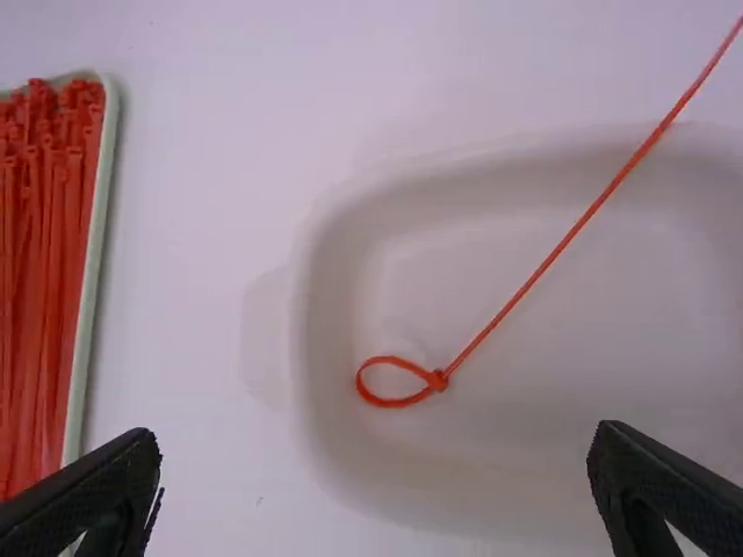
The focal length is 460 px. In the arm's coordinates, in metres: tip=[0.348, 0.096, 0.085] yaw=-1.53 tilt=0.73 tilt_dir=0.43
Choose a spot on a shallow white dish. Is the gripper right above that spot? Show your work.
Shallow white dish: at (416, 250)
Where the gripper would land: (462, 413)
Offset right in the picture ~ -0.019 m
Offset up in the picture ~ 0.079 m
Picture right, in the arm's axes = (cos(yaw), sin(yaw)) = (cos(-1.53), sin(-1.53)) = (0.041, -0.999)
Picture up, in the arm's axes = (-sin(yaw), cos(yaw)) = (0.999, 0.041)
Move = offset right * picture right + offset up * picture up = -0.019 * (0.041, -0.999) + 0.079 * (0.999, 0.041) = (0.078, 0.022) m
New position = tip + move = (0.348, 0.096) + (0.078, 0.022) = (0.426, 0.118) m
Length of the move = sqrt(0.078**2 + 0.022**2) = 0.081 m
Lined up (within 0.02 m)? 0.081 >= 0.02, so no
